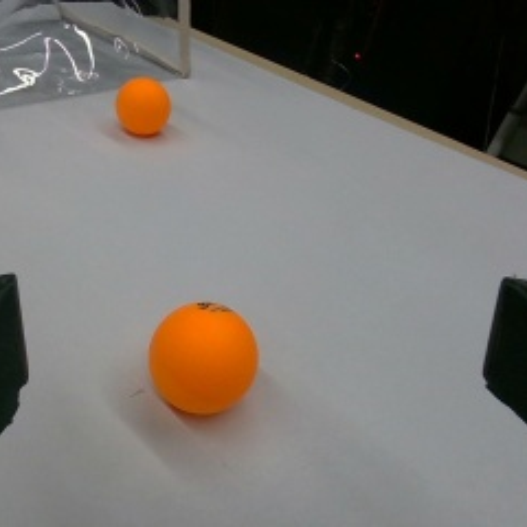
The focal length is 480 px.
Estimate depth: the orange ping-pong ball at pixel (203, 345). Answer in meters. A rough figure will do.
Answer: roughly 0.16 m
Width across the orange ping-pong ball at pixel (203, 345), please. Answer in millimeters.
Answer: roughly 38 mm
